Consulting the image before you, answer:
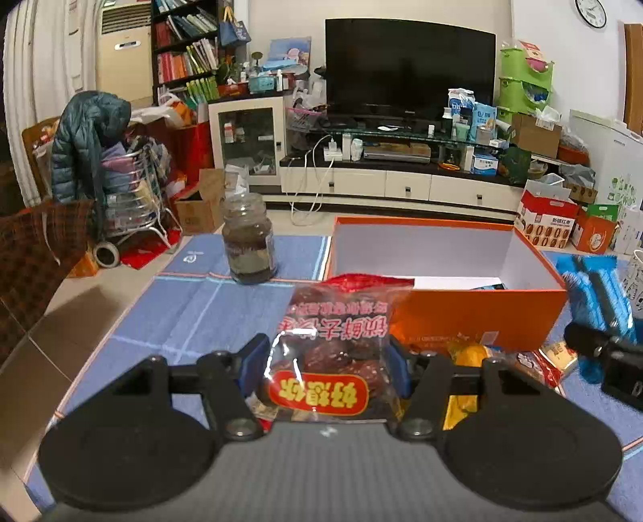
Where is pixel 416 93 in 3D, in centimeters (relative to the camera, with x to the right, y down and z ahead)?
(49.5, -100.7, 147.9)

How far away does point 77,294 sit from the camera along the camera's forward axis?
104.1cm

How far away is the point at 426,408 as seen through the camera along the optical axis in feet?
0.219

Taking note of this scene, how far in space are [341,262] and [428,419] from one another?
1.297ft

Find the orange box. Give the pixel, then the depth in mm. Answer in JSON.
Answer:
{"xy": [474, 317], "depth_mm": 287}

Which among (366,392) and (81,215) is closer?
(366,392)

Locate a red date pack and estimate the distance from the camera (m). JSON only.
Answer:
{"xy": [336, 353], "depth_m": 0.125}

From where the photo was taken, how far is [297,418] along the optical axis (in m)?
0.112

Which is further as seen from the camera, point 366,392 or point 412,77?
point 412,77

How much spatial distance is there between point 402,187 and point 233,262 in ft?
4.082

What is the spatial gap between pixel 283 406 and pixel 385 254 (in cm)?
35.0

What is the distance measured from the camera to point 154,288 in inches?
17.44

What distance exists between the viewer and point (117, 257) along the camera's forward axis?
1199 millimetres

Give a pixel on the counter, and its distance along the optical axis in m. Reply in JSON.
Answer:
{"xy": [193, 305], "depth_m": 0.411}

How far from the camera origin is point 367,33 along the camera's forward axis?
51.95 inches

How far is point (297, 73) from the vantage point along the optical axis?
5.246ft

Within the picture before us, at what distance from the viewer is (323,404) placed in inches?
4.45

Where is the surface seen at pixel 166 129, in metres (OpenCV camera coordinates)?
(-0.892, -0.741, 1.315)

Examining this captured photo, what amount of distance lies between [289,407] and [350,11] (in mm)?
2261

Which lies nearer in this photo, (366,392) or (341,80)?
(366,392)
